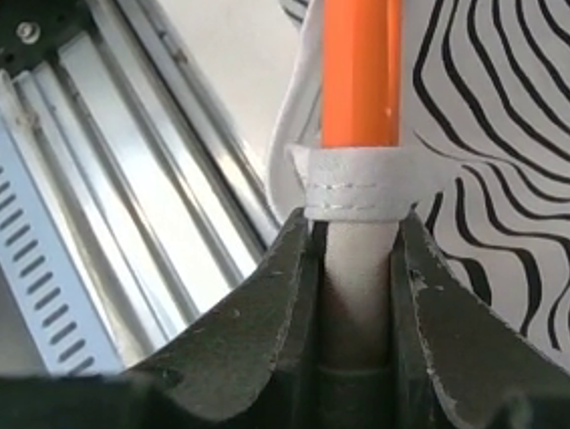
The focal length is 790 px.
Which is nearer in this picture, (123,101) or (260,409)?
(260,409)

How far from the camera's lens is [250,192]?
0.427 metres

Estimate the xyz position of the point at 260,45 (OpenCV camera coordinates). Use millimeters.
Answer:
(-13, -95, 442)

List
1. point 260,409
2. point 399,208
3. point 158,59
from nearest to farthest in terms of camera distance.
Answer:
point 260,409 → point 399,208 → point 158,59

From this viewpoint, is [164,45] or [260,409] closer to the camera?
[260,409]

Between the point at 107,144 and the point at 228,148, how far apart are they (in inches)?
2.99

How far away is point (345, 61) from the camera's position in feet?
0.390

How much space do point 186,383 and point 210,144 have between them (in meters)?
0.372

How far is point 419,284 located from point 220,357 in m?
0.032

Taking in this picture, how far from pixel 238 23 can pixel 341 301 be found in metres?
0.359

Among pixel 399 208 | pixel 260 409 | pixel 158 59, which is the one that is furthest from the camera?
pixel 158 59

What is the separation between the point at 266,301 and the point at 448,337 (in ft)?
0.079

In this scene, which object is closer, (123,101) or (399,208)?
(399,208)

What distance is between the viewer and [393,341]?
4.51 inches

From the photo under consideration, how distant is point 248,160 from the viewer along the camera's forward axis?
431mm

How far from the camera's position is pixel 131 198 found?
0.454 meters

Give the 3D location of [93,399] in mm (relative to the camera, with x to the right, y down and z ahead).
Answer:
(-8, 8, 36)

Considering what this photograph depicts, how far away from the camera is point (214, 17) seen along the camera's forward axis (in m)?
0.456

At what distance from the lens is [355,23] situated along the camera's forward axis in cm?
11.9

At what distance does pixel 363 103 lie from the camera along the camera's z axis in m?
0.118

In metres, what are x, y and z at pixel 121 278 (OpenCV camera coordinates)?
(-0.086, 0.033, 0.444)

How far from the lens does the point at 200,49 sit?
45.6 centimetres
